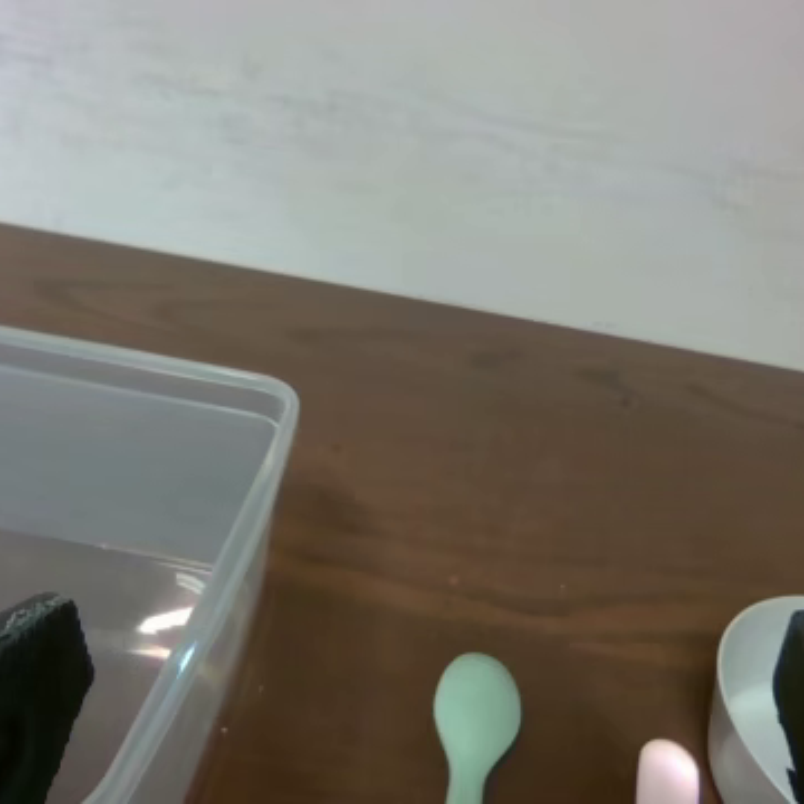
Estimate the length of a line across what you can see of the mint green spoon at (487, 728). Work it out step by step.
Actual span ~ 3.1 cm
Endpoints: (438, 728), (519, 728)
Span in pixels = 519 - 438 = 81 px
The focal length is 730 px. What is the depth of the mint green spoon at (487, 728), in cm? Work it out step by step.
Depth = focal length * actual span / span in pixels = 730 * 3.1 / 81 = 27.9 cm
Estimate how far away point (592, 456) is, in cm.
45.2
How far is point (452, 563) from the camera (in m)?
0.353
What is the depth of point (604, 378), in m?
0.544
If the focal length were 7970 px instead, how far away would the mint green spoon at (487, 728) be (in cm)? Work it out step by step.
Depth = focal length * actual span / span in pixels = 7970 * 3.1 / 81 = 305.0 cm
